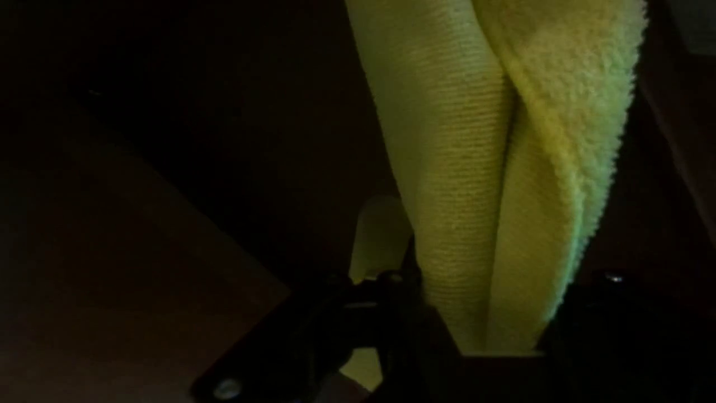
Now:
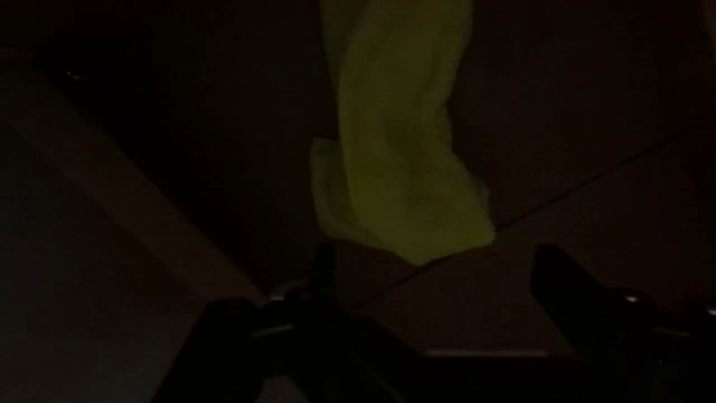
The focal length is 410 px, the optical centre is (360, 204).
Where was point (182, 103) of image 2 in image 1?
[189, 107]
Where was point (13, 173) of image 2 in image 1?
[63, 180]
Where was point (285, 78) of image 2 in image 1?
[275, 80]
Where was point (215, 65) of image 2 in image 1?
[214, 73]
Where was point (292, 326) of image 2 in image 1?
on the gripper
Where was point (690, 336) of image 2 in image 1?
on the gripper
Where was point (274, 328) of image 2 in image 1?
on the gripper
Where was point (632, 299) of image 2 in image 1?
on the gripper
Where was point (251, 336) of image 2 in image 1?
on the gripper
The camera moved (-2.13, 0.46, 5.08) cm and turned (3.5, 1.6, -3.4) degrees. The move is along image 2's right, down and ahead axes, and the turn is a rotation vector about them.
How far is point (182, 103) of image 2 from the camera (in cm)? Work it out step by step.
Same point in image 1: (189, 107)
Lens distortion: small
Without the rotation = (189, 107) rotated by (-3.5, -1.6, 3.4) degrees = (183, 122)
Shift in y = 122 - 103 = 19 px
Pixels from centre = 122 - 204 = -82 px
Depth = (focal length × move down - pixels from centre × move ahead) / shift = (410 × 0.46 - (-82) × 5.08) / 19 = (188.6 - (-416.56)) / 19 = 605.16 / 19 = 31.9 cm
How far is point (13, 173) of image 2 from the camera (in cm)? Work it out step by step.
Same point in image 1: (63, 180)
Lens distortion: small
Without the rotation = (63, 180) rotated by (-3.5, -1.6, 3.4) degrees = (47, 187)
Shift in x = 47 - 13 = 34 px
Pixels from centre = 47 - 360 = -313 px
Depth = (focal length × move right - pixels from centre × move ahead) / shift = (410 × (-2.13) - (-313) × 5.08) / 34 = (-873.3 - (-1590.04)) / 34 = 716.74 / 34 = 21.1 cm
